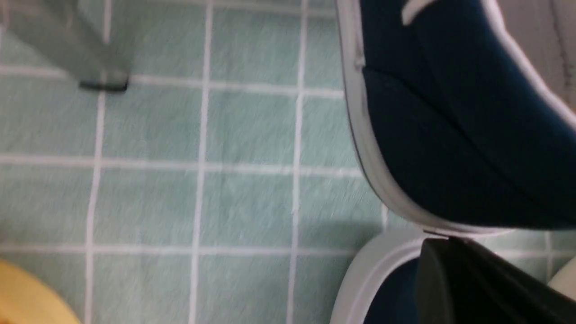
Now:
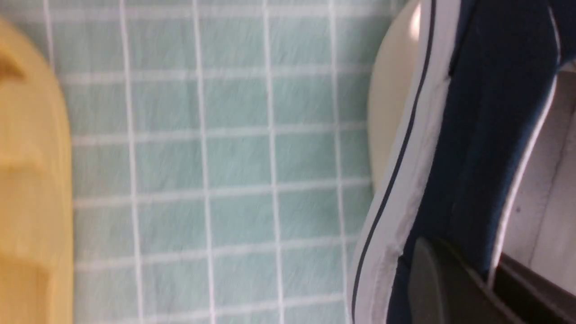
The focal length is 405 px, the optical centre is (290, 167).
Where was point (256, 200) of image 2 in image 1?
out of view
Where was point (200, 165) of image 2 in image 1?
out of view
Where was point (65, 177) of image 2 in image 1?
out of view
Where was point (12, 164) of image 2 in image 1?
out of view
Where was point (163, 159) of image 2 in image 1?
out of view
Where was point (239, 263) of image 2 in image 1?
out of view
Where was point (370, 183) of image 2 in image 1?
out of view
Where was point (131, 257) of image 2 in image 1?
out of view
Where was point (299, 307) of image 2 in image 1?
out of view
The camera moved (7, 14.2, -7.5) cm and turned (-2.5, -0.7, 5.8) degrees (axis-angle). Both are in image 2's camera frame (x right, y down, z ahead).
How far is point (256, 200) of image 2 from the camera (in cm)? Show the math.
Same point in image 1: out of view, so can't triangulate
Estimated depth ≈ 28.5 cm
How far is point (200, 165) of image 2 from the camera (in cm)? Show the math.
Same point in image 1: out of view, so can't triangulate
Estimated depth ≈ 28.0 cm
